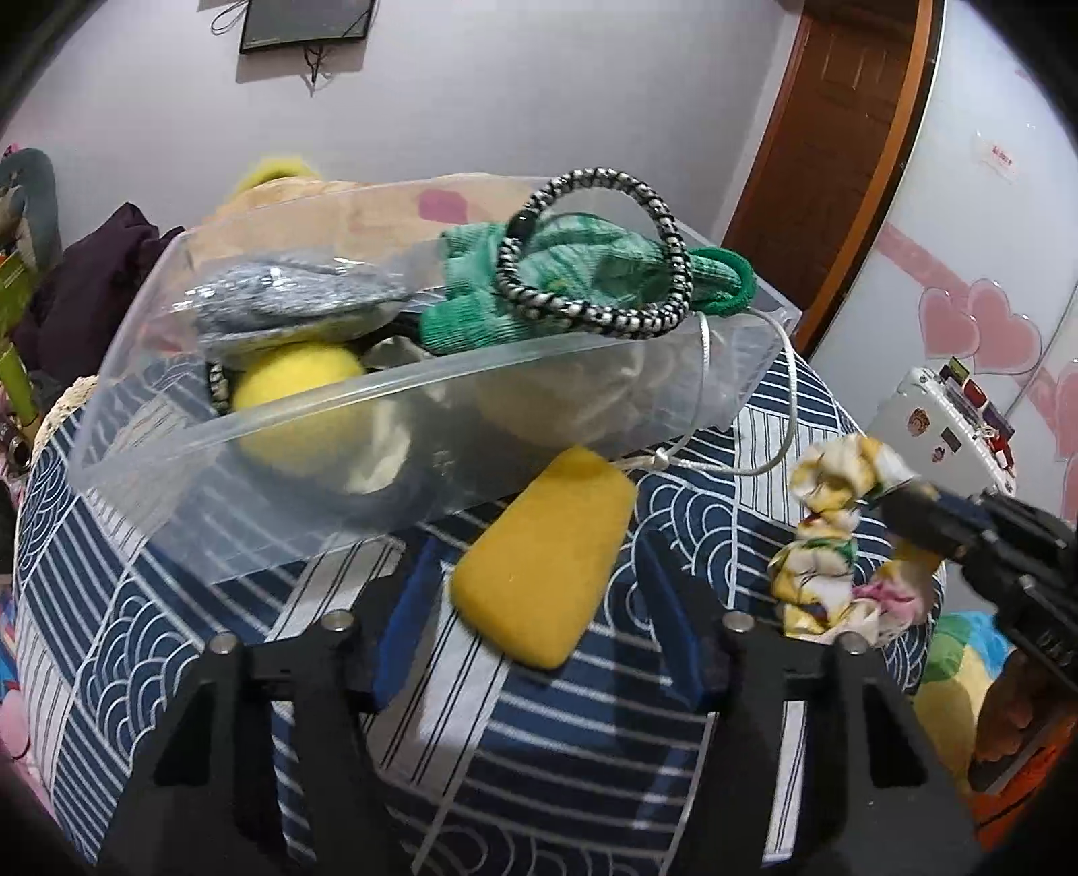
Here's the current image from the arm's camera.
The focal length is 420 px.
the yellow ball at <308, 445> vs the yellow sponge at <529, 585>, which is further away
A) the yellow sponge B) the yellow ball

A

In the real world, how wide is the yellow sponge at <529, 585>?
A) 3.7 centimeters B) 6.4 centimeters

A

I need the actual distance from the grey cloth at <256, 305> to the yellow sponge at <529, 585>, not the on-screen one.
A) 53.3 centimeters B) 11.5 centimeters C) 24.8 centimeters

B

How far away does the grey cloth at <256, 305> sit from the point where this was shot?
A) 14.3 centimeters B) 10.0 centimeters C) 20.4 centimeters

B

